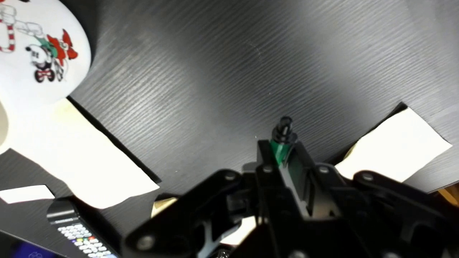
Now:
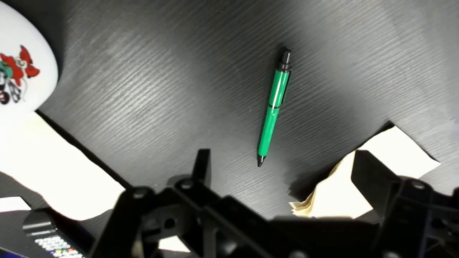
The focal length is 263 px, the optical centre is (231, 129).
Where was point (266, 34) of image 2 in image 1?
[287, 18]
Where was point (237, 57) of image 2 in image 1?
[259, 40]
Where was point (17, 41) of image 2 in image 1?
[60, 25]
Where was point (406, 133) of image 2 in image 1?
[418, 115]
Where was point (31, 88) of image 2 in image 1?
[71, 69]
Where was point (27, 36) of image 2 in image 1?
[67, 20]
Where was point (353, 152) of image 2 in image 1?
[367, 134]
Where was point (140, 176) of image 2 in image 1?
[161, 162]
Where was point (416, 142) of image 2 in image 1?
[429, 124]
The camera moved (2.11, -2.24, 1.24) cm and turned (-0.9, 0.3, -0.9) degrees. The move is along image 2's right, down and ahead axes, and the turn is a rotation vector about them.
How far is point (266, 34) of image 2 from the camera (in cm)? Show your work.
Match in image 1: (287, 18)
Lens distortion: small
With the camera's turn undone = (287, 18) rotated by (0.9, -0.3, 0.9) degrees = (288, 14)
Shift in x = 288 − 266 = 22 px
Pixels from centre = 288 − 231 = 57 px
Depth = (focal length × move right − pixels from centre × move ahead) / shift = (263 × 2.11 − 57 × 1.24) / 22 = (554.93 − 70.68) / 22 = 484.25 / 22 = 22.0 cm
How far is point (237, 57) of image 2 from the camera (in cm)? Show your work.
Match in image 1: (259, 40)
Lens distortion: small
With the camera's turn undone = (259, 40) rotated by (0.9, -0.3, 0.9) degrees = (259, 36)
Shift in x = 259 − 237 = 22 px
Pixels from centre = 259 − 231 = 28 px
Depth = (focal length × move right − pixels from centre × move ahead) / shift = (263 × 2.11 − 28 × 1.24) / 22 = (554.93 − 34.72) / 22 = 520.21 / 22 = 23.6 cm
